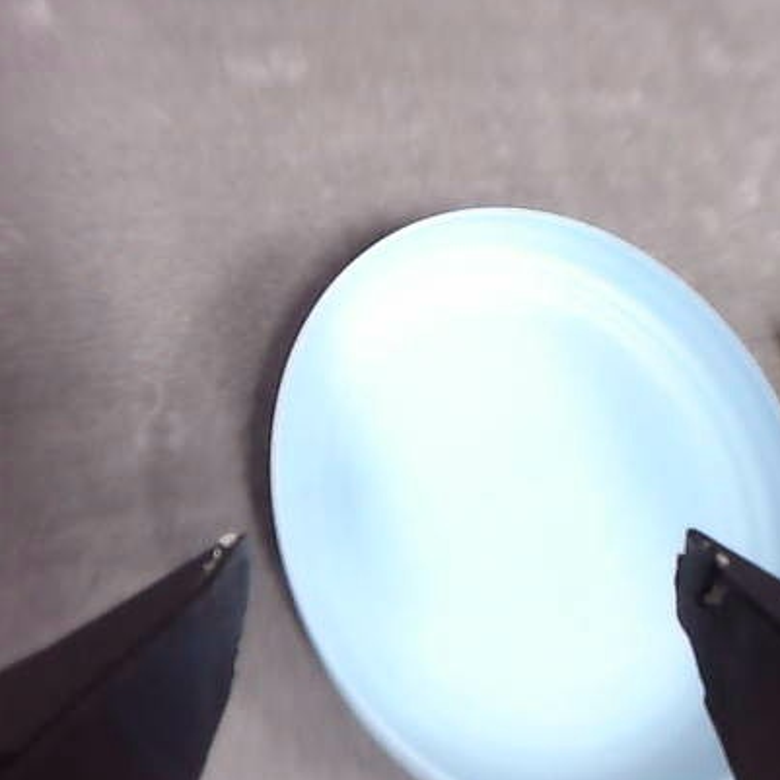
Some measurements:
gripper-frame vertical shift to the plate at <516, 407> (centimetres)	down 5
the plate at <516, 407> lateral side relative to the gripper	right
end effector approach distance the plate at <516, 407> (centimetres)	18
